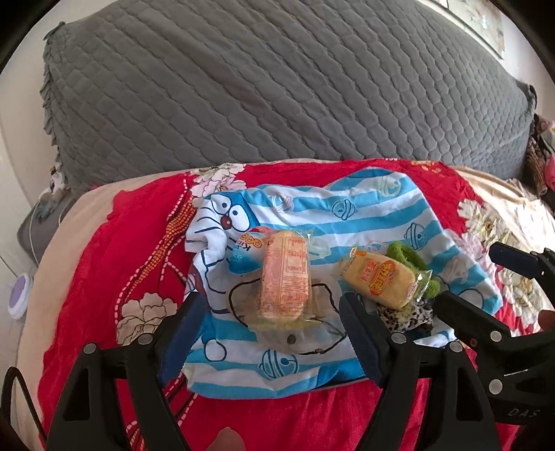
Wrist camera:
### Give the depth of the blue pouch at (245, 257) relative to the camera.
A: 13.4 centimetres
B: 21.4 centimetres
B

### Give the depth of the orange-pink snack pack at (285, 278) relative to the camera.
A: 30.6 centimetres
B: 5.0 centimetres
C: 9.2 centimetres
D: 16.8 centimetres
D

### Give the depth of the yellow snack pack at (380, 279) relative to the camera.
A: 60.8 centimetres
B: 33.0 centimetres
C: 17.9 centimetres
C

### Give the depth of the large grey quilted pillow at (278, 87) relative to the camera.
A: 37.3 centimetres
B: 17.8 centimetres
A

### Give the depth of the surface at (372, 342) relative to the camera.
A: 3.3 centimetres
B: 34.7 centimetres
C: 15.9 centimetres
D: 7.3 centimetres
D

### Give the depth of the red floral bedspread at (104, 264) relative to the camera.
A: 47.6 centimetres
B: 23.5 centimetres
B

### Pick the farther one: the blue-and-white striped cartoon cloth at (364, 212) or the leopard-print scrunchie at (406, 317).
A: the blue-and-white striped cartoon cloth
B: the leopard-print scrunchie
A

